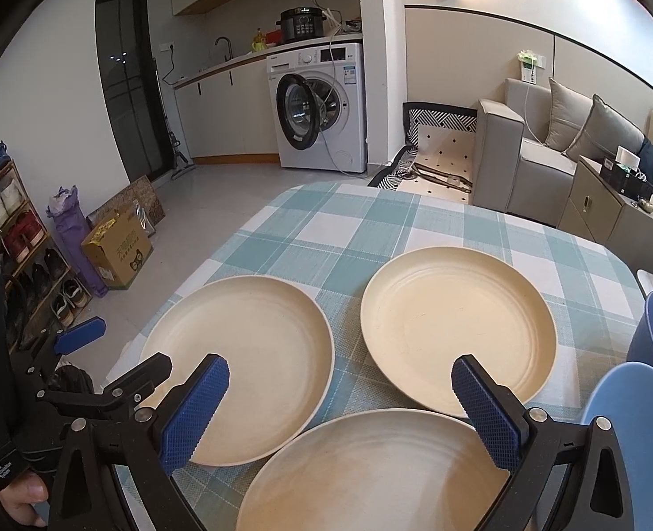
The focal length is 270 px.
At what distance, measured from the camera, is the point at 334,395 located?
0.20 meters

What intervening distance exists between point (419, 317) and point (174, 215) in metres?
1.76

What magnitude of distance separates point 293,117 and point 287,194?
1.28 meters

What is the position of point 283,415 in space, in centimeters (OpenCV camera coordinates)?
(-3.6, 11.8, 19.1)

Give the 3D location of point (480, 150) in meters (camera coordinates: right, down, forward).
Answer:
(0.735, -0.573, 1.078)

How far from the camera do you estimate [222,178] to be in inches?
75.81

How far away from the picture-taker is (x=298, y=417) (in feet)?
0.61

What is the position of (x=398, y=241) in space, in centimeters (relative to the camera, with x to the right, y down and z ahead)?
(9.6, -3.3, 35.2)

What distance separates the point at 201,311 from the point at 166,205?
184.5cm

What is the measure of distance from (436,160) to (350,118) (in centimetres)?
76.2

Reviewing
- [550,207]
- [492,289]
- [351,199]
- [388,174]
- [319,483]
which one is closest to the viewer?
[319,483]

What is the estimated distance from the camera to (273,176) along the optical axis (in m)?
1.78

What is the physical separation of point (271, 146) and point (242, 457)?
2054 millimetres

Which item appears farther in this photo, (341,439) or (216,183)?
(216,183)

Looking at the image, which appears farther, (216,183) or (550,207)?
(216,183)

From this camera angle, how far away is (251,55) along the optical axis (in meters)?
1.40

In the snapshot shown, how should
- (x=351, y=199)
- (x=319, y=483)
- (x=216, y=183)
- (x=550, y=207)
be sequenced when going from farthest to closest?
(x=216, y=183), (x=550, y=207), (x=351, y=199), (x=319, y=483)

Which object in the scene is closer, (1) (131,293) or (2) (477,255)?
(2) (477,255)

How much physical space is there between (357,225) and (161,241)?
137.7cm

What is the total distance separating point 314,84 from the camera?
1.32m

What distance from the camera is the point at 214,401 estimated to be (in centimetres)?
9.0

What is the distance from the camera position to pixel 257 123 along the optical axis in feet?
5.89

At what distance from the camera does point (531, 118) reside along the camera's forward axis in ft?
3.77
